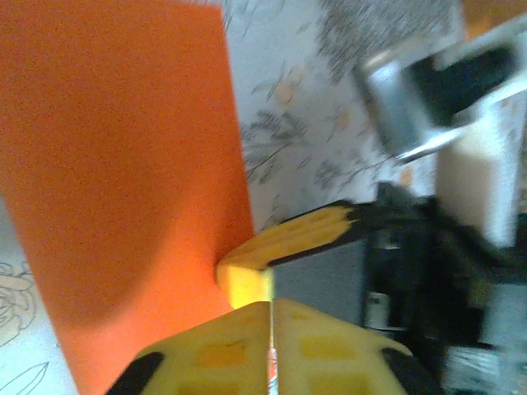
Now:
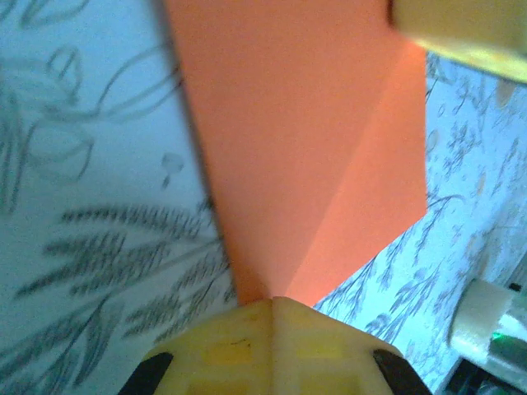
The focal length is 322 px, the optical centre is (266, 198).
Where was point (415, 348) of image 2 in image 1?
out of view
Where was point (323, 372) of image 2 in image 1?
moved
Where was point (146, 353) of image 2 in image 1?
on the gripper
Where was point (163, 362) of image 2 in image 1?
on the gripper
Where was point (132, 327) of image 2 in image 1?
out of view
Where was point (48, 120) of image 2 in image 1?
out of view
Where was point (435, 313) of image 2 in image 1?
out of view
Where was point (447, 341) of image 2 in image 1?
out of view
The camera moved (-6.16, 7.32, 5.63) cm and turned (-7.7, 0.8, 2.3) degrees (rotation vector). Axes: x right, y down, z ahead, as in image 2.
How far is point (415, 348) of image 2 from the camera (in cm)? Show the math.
Same point in image 1: out of view, so can't triangulate
Depth by eye ≈ 20.2 cm
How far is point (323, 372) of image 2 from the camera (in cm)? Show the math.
Same point in image 1: it moved, so can't triangulate
Depth by eye ≈ 5.8 cm
